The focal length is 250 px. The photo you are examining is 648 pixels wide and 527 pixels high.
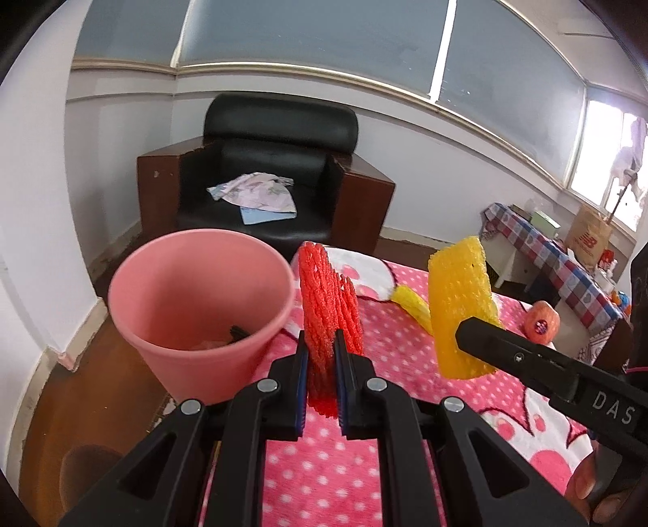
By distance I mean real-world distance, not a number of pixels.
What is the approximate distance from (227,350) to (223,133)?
1.237m

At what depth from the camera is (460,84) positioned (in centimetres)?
104.4

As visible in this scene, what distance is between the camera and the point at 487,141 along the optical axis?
1240 millimetres

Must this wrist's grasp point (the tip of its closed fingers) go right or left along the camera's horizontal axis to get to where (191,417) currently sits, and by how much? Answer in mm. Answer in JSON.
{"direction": "left", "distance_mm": 40}

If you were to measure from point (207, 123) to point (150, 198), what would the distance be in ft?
1.929

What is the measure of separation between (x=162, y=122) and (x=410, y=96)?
1469 millimetres

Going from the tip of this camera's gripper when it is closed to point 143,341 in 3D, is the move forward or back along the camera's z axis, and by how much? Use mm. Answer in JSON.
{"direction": "forward", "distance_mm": 40}

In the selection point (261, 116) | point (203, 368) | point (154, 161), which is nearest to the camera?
point (203, 368)

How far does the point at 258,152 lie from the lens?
108.6cm

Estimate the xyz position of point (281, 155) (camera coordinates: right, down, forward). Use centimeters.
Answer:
(-20.0, -57.9, 110.9)

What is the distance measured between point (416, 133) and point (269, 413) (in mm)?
1641

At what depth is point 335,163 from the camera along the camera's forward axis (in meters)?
0.894

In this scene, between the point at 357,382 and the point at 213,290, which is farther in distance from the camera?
the point at 213,290

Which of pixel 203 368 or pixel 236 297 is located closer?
pixel 203 368

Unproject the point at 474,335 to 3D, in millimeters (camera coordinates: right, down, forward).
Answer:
(77, 31, 107)

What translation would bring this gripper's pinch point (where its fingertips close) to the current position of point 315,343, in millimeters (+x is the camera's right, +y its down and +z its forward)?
(-3, -4, -22)

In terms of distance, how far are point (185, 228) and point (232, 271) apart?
1.803 ft

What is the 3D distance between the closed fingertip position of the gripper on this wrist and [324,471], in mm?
122

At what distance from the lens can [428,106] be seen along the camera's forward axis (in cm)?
112.6

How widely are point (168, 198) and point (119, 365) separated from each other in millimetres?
592

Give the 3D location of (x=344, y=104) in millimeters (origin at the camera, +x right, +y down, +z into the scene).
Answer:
(124, -958, 1169)

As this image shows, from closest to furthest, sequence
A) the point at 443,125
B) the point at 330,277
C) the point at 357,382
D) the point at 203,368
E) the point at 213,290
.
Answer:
1. the point at 357,382
2. the point at 330,277
3. the point at 203,368
4. the point at 213,290
5. the point at 443,125

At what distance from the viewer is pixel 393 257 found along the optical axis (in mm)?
1527

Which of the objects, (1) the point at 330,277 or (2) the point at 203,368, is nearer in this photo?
(1) the point at 330,277

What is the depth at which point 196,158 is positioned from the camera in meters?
0.783

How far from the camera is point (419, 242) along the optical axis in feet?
5.753

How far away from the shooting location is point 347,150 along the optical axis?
1183 mm
